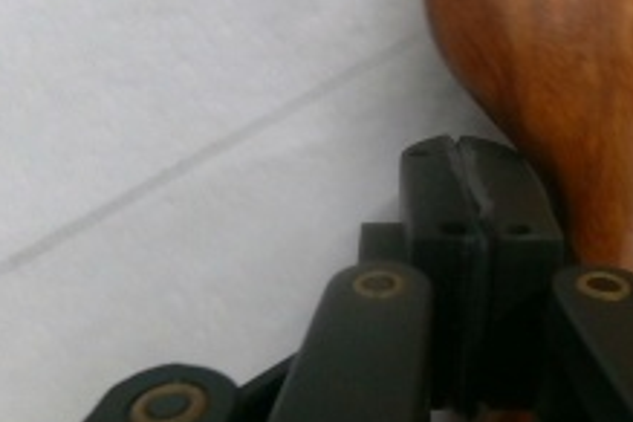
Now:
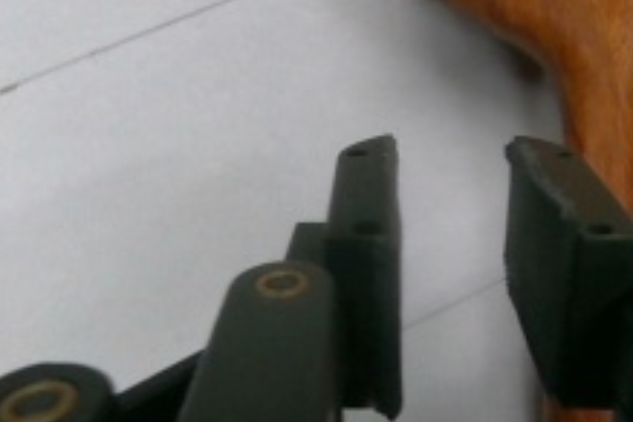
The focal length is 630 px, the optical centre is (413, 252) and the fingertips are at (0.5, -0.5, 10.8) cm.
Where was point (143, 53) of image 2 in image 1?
[90, 252]
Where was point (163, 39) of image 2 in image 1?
[117, 226]
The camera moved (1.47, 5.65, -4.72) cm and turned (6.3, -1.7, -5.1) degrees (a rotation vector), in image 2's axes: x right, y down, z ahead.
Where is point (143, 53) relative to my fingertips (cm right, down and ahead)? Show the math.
Same point in image 1: (90, 252)
Lens distortion: small
With the camera's turn undone = (90, 252) rotated by (-6.3, 1.7, 5.1) degrees = (110, 293)
Disparity in y = 293 - 53 = 240 px
Pixels from centre = 293 - 252 = 41 px
Depth = (focal length * move down - pixels from centre * move ahead) / disparity = (630 * 5.65 - 41 * (-4.72)) / 240 = (3559.5 - (-193.52)) / 240 = 3753.02 / 240 = 15.6 cm
Right of the camera = (x - centre x) * depth / focal length = (143 - 413) * 15.6 / 630 = -6.7 cm
Down from the camera = (y - centre y) * depth / focal length = (53 - 252) * 15.6 / 630 = -4.9 cm
Offset = (right, down, depth) - fingertips = (-6.7, -4.9, 15.6) - (0.5, -0.5, 10.8) = (-7.2, -4.4, 4.8) cm
If I closed now, would that point be between the fingertips? no
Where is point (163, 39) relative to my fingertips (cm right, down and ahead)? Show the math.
Same point in image 1: (117, 226)
Lens distortion: small
With the camera's turn undone = (117, 226) rotated by (-6.3, 1.7, 5.1) degrees = (140, 270)
Disparity in y = 270 - 39 = 231 px
Pixels from centre = 270 - 252 = 18 px
Depth = (focal length * move down - pixels from centre * move ahead) / disparity = (630 * 5.65 - 18 * (-4.72)) / 231 = (3559.5 - (-84.96)) / 231 = 3644.46 / 231 = 15.8 cm
Right of the camera = (x - centre x) * depth / focal length = (163 - 413) * 15.8 / 630 = -6.3 cm
Down from the camera = (y - centre y) * depth / focal length = (39 - 252) * 15.8 / 630 = -5.3 cm
Offset = (right, down, depth) - fingertips = (-6.3, -5.3, 15.8) - (0.5, -0.5, 10.8) = (-6.8, -4.8, 5.0) cm
If I closed now, would that point be between the fingertips? no
